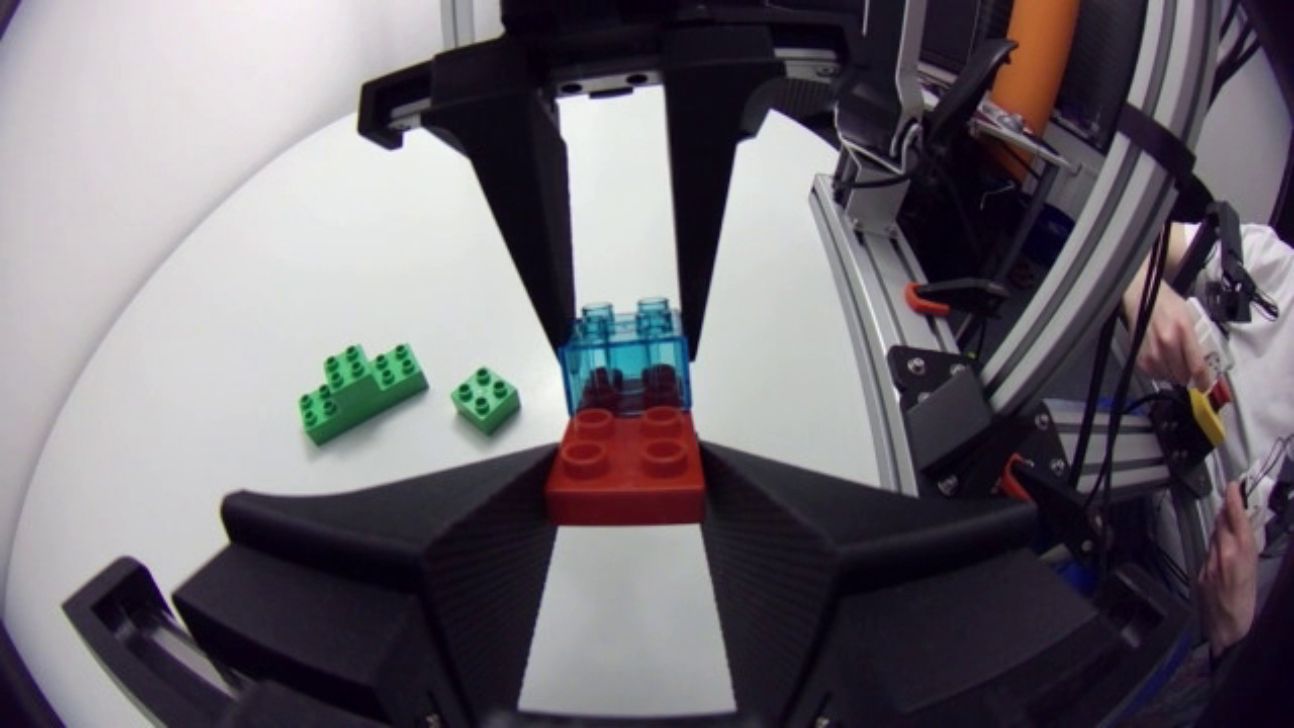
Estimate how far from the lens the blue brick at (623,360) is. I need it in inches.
About 5 in

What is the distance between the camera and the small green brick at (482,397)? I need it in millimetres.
About 270 mm

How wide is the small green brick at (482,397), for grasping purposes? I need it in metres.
About 0.04 m

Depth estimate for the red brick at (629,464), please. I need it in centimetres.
About 9 cm

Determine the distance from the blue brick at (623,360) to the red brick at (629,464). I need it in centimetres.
About 3 cm

